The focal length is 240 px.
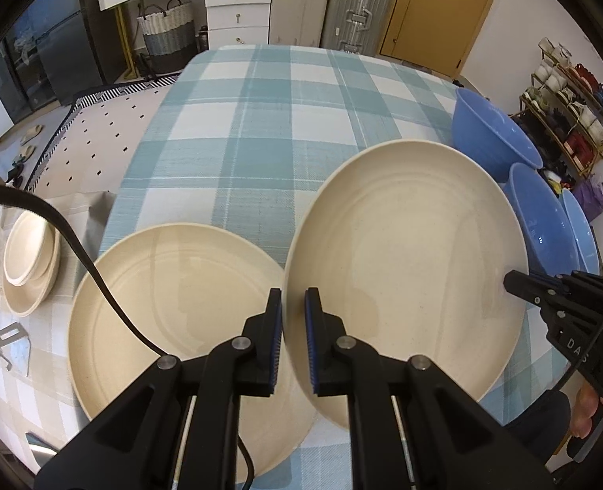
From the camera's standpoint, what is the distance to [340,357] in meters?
0.075

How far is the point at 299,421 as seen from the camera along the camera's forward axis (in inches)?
6.34

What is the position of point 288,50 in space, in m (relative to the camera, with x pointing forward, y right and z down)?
(0.442, -0.026, -0.462)

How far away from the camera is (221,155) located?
0.907 ft

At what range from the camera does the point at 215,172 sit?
0.264 metres

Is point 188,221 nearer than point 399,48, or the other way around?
point 188,221

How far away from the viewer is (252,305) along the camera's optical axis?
20.0cm

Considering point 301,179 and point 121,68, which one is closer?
point 301,179

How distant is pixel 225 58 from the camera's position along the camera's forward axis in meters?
0.398

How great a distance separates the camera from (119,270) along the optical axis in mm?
181

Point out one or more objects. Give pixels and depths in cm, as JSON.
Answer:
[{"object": "lifted cream plate", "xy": [411, 270], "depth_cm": 17.1}, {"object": "desk", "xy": [261, 115], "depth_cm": 31.7}]

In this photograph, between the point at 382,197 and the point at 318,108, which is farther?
the point at 318,108

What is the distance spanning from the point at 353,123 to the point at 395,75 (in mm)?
299

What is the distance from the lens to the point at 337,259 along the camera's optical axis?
6.01 inches

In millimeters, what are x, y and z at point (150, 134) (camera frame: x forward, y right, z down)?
(281, -224, -162)

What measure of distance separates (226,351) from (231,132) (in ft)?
0.983

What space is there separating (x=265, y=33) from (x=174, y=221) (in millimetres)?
1614

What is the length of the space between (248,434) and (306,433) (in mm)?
48
